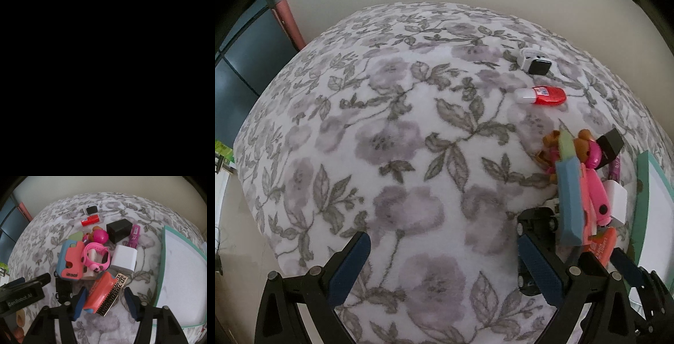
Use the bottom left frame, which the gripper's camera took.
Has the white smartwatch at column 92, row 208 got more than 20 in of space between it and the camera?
no

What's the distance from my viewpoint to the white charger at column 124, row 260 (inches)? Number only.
5

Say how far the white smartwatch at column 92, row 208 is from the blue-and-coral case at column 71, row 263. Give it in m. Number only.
0.21

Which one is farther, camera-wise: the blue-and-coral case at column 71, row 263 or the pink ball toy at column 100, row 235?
pink ball toy

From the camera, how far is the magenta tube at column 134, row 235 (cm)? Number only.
16

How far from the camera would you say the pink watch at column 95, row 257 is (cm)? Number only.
14

